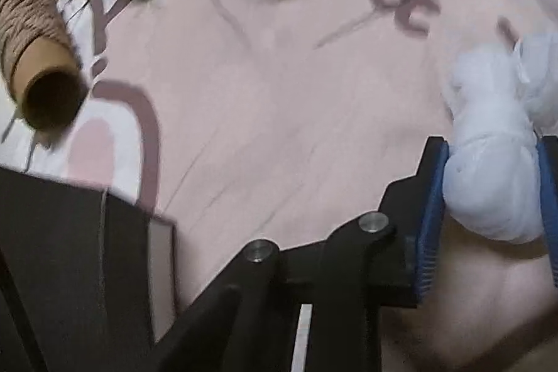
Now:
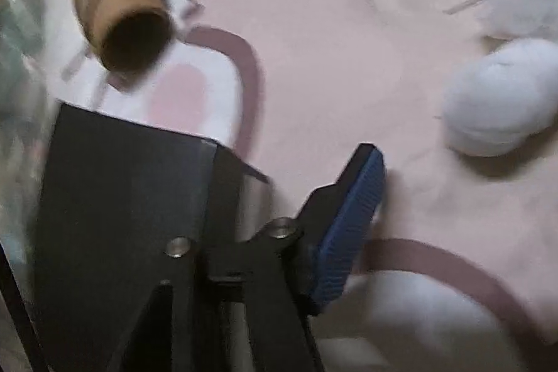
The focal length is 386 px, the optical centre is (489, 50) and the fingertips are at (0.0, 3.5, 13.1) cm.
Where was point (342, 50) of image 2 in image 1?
[223, 92]
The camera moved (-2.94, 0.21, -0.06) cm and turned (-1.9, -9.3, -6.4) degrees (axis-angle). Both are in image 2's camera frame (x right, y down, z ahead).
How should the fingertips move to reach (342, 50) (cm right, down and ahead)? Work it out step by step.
In image 1: (223, 92)
Lens distortion: too large to triangulate
Depth by eye ≈ 15.4 cm
Right of the camera ≈ -6.2 cm
Down from the camera ≈ 0.0 cm
From the fingertips = (right, down, depth) − fingertips = (-6.2, 0.0, 15.4) − (0.0, 3.5, 13.1) = (-6.2, -3.5, 2.3) cm
Between the fingers? no
